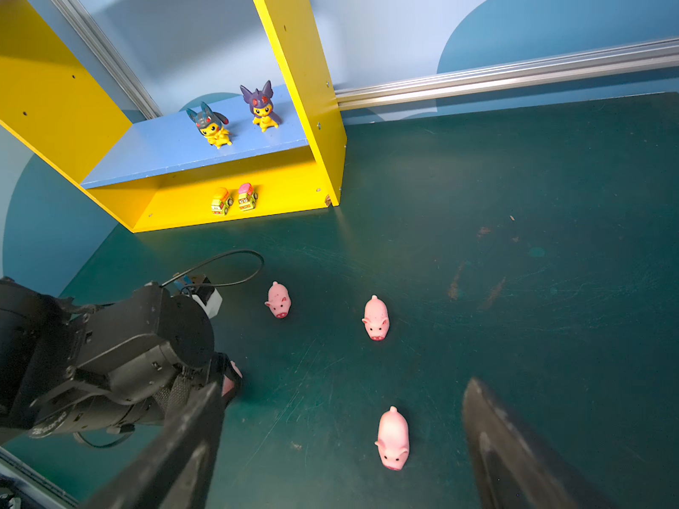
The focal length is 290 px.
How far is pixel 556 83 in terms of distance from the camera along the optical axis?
1.686 feet

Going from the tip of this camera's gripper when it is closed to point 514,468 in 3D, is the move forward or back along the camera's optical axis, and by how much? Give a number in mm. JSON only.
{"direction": "back", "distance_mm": 24}

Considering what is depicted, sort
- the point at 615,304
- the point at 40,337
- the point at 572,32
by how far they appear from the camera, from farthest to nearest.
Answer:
the point at 572,32, the point at 615,304, the point at 40,337

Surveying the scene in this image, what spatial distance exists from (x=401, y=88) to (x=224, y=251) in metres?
0.462

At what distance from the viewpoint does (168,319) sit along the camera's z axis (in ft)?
0.698

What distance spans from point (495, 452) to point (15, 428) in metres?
0.265

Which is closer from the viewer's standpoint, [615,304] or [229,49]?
[615,304]

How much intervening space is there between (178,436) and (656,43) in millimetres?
733

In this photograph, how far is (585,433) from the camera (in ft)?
0.935

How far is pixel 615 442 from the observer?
277 millimetres

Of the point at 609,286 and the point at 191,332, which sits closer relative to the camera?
the point at 191,332

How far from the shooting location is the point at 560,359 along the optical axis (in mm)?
320

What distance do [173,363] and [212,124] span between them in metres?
0.364

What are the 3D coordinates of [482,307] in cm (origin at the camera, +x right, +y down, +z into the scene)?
(18.2, 6.1, 37.1)

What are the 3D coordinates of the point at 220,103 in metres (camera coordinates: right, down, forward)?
(-0.259, -0.309, 0.602)

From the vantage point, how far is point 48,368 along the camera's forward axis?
7.59 inches

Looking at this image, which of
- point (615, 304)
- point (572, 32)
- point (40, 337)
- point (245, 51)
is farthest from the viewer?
point (245, 51)

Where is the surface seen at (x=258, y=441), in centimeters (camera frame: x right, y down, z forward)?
(-9.9, 21.0, 35.5)

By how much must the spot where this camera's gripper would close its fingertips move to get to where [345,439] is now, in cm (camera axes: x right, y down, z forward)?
(0.8, 14.8, 23.5)

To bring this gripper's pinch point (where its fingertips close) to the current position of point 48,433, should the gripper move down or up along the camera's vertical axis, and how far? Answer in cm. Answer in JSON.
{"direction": "down", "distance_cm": 7.3}

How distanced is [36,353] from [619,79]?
0.825 meters

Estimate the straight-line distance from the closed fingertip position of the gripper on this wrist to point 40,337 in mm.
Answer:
218

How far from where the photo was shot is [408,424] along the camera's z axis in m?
0.326

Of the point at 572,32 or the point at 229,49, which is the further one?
the point at 229,49

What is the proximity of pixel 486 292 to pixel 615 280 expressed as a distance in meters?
0.141

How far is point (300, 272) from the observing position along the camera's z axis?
476mm

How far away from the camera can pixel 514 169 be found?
0.477m
